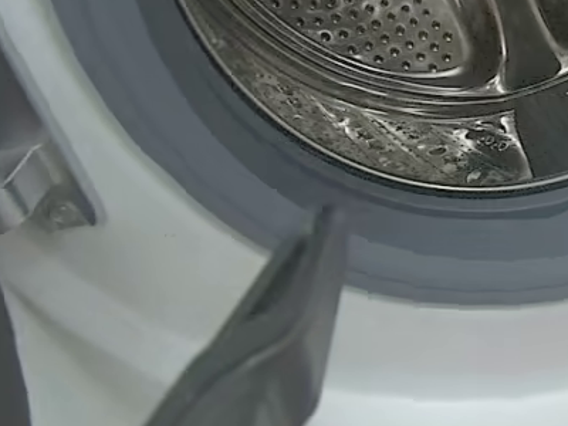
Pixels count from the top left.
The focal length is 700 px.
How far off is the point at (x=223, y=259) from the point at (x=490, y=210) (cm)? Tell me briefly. The 3D distance between the point at (x=490, y=210) and the point at (x=223, y=259) comes to 14.2 centimeters.
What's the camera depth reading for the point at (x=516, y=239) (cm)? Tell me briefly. Measured from the camera, the point at (x=516, y=239) is 35.1 centimeters away.
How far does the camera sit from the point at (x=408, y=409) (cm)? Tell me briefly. The point at (x=408, y=409) appears at a camera distance of 39.0 centimeters.
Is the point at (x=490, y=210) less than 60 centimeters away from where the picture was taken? yes
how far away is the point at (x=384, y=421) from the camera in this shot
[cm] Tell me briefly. The point at (x=384, y=421) lies at roughly 38.8 centimeters from the camera.
